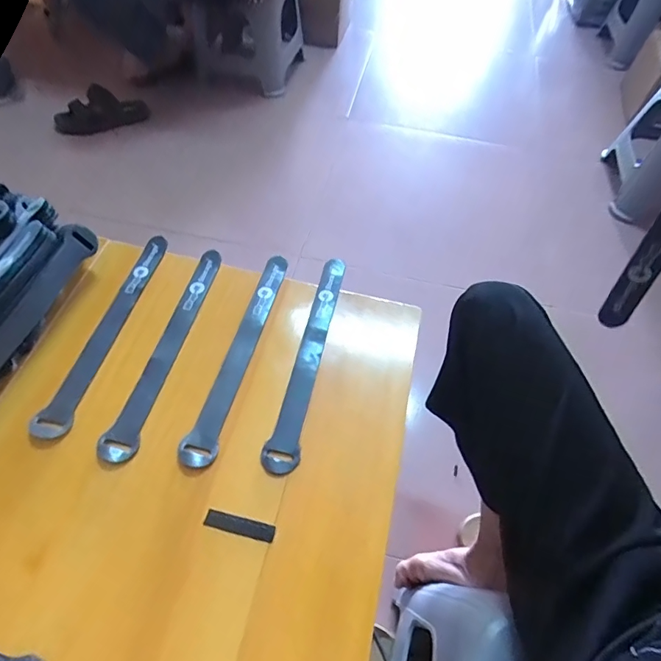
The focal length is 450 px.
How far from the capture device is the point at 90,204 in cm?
137.7

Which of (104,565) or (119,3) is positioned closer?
(104,565)

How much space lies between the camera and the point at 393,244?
1432 millimetres

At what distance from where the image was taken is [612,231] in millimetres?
1198

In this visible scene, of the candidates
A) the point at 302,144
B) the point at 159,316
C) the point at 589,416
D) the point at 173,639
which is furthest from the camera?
the point at 302,144

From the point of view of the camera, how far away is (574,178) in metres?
1.137

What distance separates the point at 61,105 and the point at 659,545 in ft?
5.186

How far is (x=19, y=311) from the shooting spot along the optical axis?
34.3 cm

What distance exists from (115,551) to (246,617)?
0.093 m

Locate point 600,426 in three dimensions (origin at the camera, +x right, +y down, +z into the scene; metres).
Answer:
(0.278, 0.099, 0.467)

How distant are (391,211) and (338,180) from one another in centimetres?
18.1

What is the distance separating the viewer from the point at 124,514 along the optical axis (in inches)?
11.83

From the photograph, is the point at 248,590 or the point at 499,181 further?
the point at 499,181

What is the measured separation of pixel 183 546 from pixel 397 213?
1.203 meters

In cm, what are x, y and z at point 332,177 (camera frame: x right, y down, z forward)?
(0.5, -45.0, 133.4)

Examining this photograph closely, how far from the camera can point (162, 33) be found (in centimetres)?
127.2

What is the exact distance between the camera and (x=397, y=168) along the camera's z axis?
123.4cm

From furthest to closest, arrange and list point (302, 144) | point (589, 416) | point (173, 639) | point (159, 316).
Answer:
1. point (302, 144)
2. point (589, 416)
3. point (159, 316)
4. point (173, 639)

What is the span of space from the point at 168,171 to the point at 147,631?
4.373 ft

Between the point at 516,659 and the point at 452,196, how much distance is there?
3.525ft

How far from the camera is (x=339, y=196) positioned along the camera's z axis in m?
1.372

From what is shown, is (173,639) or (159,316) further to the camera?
(159,316)

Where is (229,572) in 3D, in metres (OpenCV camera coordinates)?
(-0.065, 0.154, 0.289)
